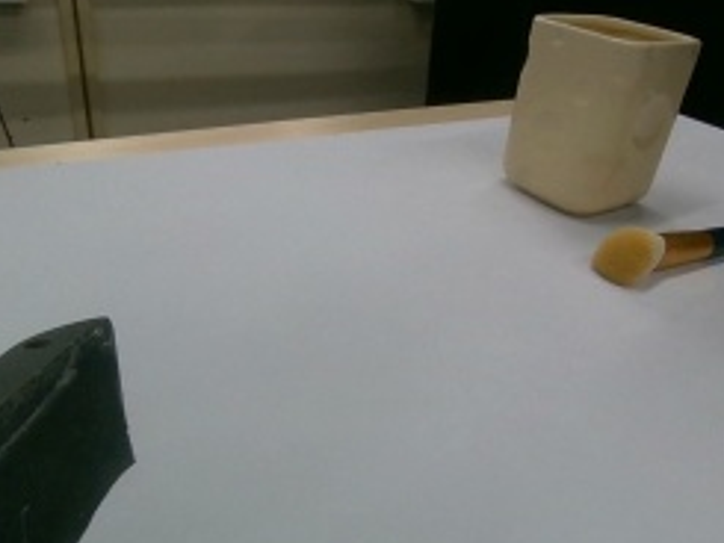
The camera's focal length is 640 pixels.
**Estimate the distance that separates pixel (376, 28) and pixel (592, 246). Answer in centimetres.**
About 152.4 cm.

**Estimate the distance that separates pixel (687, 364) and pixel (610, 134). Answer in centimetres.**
About 15.5 cm.

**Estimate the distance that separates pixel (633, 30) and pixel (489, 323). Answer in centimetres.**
About 25.2 cm.

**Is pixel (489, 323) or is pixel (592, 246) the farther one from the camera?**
Pixel (592, 246).

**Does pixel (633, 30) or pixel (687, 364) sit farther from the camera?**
Pixel (633, 30).

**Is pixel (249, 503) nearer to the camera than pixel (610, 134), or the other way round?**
Pixel (249, 503).

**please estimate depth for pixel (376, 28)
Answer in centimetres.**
About 175.9 cm.

